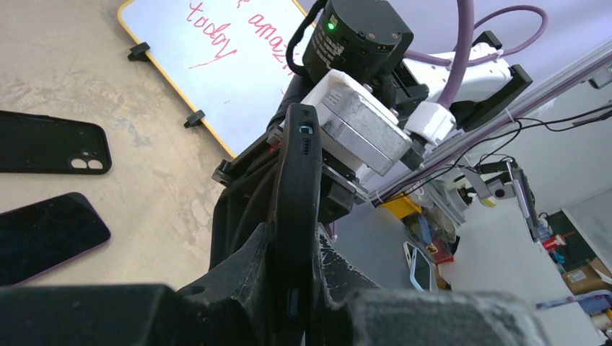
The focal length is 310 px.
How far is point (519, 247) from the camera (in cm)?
267.0
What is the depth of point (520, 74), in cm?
39.7
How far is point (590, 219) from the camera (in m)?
2.49
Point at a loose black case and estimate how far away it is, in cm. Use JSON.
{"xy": [50, 147], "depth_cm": 36.1}
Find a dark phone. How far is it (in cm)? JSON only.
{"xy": [43, 233], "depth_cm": 30.8}
